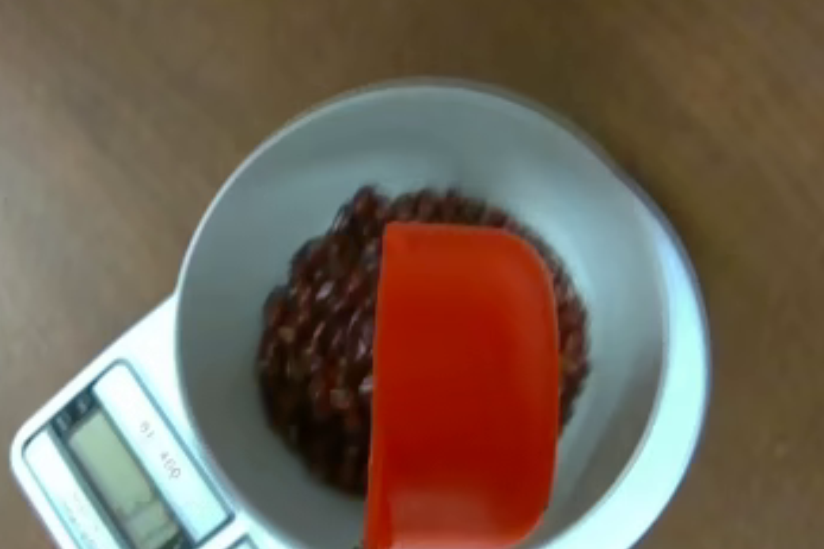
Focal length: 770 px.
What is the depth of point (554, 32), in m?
0.275
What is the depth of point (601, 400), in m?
0.203
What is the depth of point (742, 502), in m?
0.247
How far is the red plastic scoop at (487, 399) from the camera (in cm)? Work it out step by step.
Actual span: about 2.3 cm
Edges: (374, 394), (557, 403)
Span in the image = sqrt((557 - 374)^2 + (403 - 394)^2) = 183 px
Distance from the camera = focal length * actual span / span in the image = 770 * 2.3 / 183 = 9.7 cm
